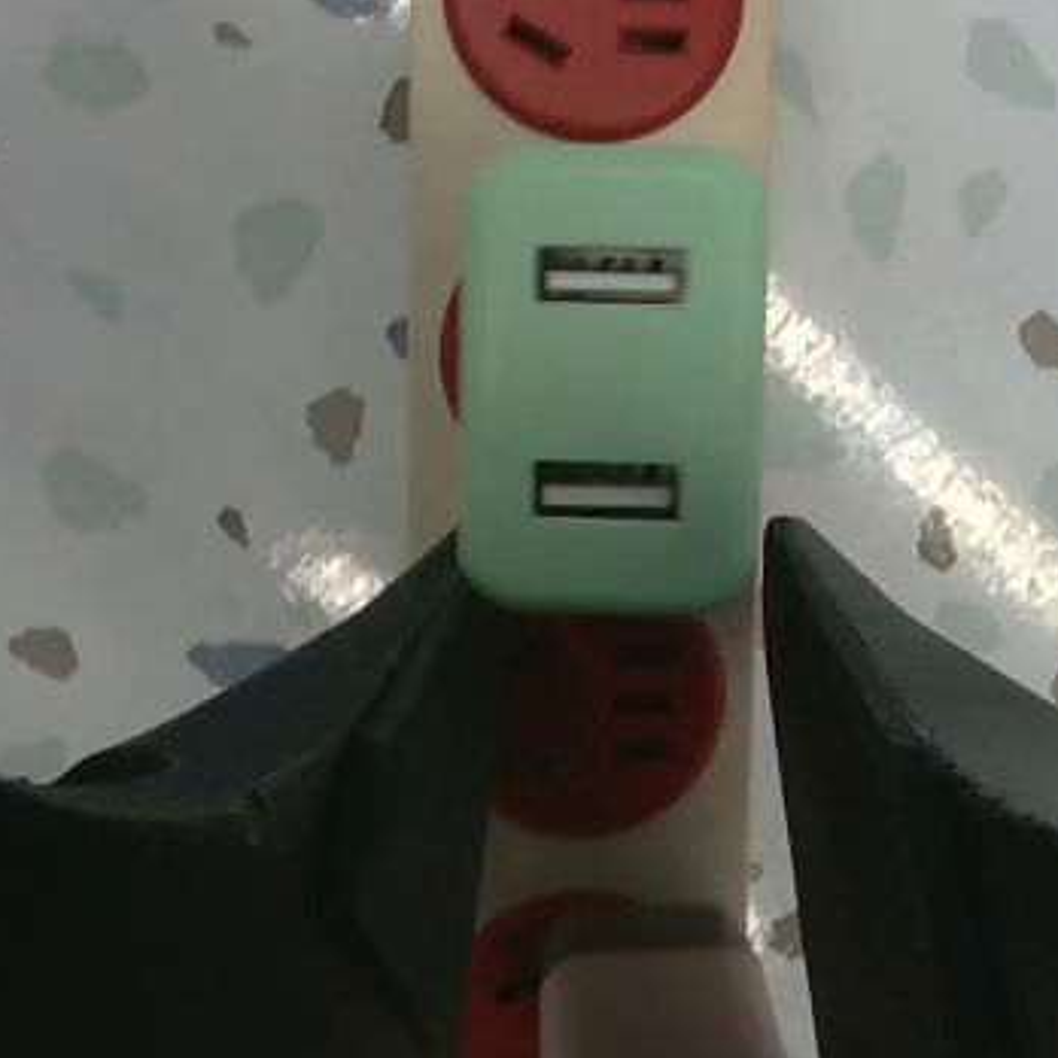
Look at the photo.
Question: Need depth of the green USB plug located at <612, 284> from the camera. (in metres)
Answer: 0.103 m

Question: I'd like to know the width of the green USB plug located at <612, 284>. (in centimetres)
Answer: 2.6 cm

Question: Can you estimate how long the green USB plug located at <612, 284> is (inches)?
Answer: 1.6 in

